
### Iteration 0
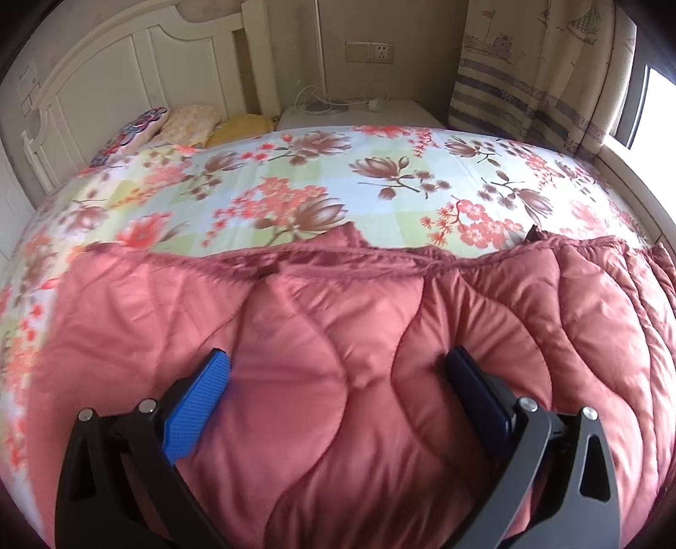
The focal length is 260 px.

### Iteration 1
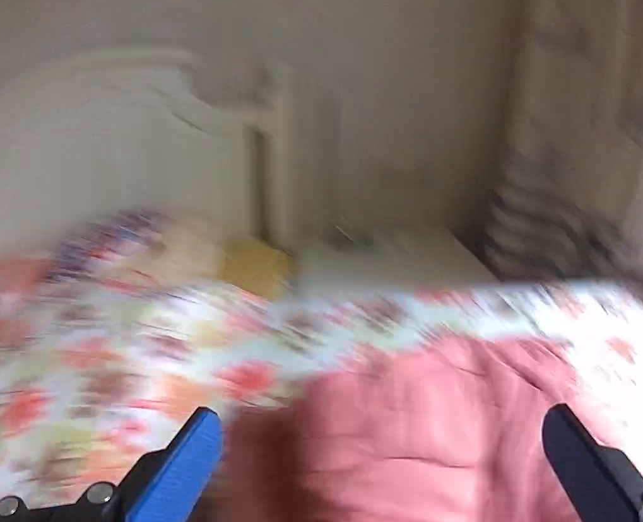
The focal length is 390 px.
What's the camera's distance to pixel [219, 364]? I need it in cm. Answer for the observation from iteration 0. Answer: 9.7
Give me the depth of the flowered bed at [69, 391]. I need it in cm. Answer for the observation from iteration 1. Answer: 35.9
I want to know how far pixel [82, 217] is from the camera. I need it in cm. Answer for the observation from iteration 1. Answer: 117.3
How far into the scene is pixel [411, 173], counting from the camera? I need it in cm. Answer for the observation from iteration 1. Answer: 124.6
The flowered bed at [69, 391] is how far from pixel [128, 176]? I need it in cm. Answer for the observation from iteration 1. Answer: 95.8
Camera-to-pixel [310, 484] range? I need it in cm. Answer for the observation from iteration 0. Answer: 7.4
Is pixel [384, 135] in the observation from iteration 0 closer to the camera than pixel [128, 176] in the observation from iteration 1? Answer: Yes.
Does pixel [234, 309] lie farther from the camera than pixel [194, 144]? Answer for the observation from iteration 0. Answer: No.
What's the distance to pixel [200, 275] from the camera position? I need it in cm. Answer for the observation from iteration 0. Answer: 13.7
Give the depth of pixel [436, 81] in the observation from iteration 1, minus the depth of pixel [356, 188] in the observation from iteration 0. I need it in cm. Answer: 89.5
